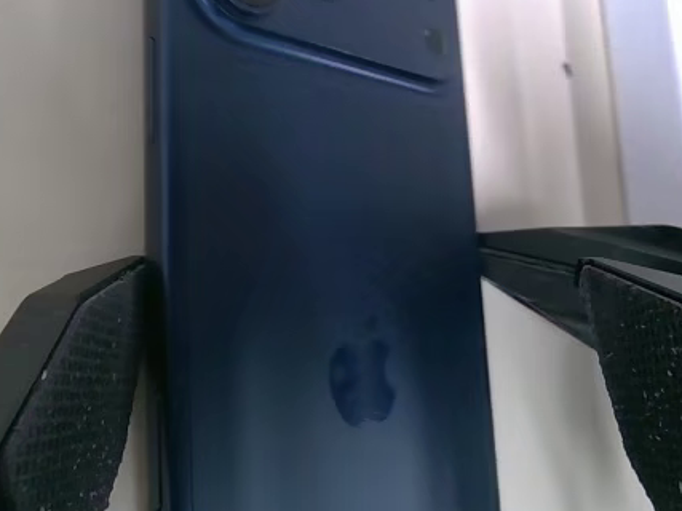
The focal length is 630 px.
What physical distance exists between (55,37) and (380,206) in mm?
63

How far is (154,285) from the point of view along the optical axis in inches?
3.56

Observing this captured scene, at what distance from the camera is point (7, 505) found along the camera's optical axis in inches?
2.23

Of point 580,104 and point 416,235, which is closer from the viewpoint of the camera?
point 416,235

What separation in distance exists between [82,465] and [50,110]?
0.054 m

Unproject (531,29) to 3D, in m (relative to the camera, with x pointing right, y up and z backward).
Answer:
(0.056, 0.067, -0.185)

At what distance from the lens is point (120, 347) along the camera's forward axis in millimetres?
83

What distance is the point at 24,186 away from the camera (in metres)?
0.091

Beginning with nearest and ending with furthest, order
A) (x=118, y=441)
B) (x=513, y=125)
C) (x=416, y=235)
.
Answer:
(x=118, y=441), (x=416, y=235), (x=513, y=125)

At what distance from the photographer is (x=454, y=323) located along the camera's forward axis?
0.128 meters

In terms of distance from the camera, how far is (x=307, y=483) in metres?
0.100

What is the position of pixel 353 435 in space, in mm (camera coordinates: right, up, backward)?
(2, -30, -108)

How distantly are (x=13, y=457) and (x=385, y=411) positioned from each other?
6.9cm

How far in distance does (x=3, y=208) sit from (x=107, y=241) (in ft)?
0.056

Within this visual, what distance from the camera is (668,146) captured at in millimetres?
200

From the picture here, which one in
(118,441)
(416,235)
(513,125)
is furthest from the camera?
(513,125)

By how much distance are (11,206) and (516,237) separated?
0.330ft

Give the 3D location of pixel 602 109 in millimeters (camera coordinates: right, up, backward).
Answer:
(85, 48, -205)

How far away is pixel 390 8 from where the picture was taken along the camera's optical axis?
124 mm

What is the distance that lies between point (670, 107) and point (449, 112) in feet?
0.345

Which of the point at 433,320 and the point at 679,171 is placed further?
the point at 679,171

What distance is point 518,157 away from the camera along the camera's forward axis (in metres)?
0.174
